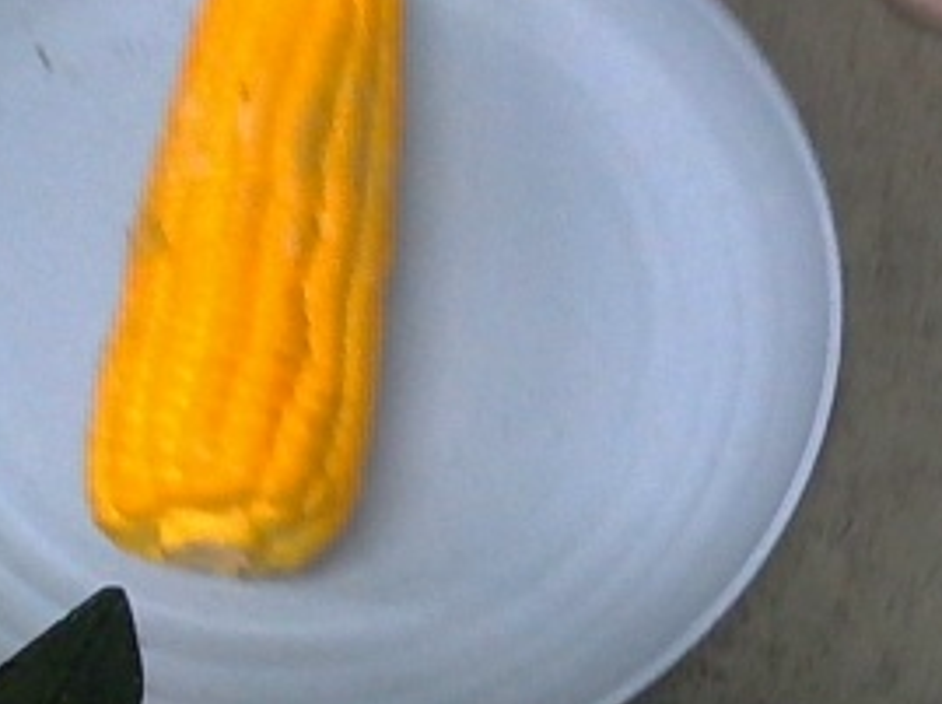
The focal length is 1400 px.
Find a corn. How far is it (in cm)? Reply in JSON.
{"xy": [243, 348], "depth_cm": 24.0}
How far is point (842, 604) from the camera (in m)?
0.289
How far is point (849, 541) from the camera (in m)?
0.295
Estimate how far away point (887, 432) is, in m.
0.310
